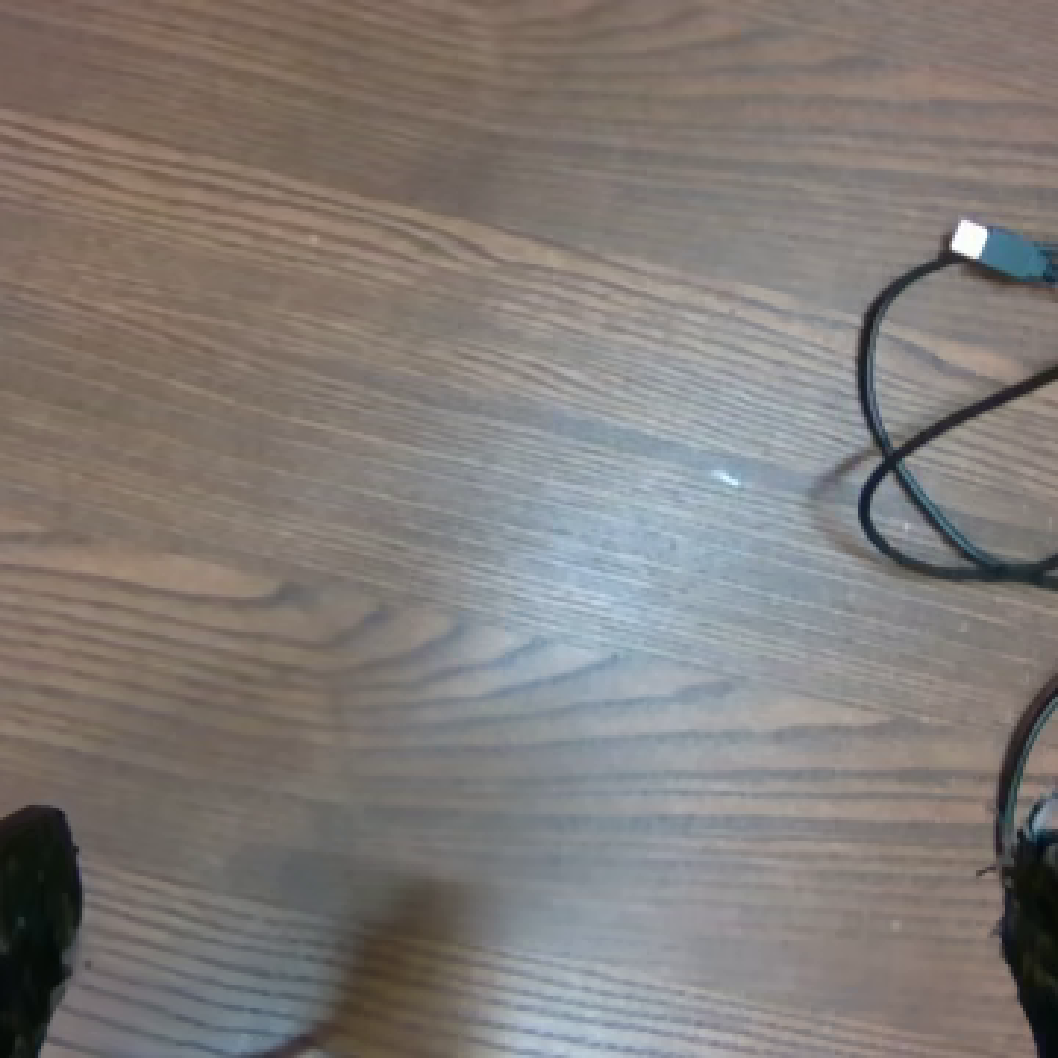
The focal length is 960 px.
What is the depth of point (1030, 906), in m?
0.09
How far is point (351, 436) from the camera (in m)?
0.38
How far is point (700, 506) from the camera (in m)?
0.39
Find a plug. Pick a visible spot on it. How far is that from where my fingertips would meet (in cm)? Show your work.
Where the fingertips would meet: at (545, 868), depth: about 9.5 cm
Plug: at (994, 248), depth: about 40.2 cm
Ahead = object depth - fingertip depth = 40.2 - 9.5 = 30.7 cm
Right of the fingertips: about 18.7 cm
Down from the fingertips: about -15.3 cm
Distance = sqrt(ahead^2 + right^2 + down^2) = sqrt(30.7^2 + 18.7^2 + (-15.3)^2) = 39.1 cm
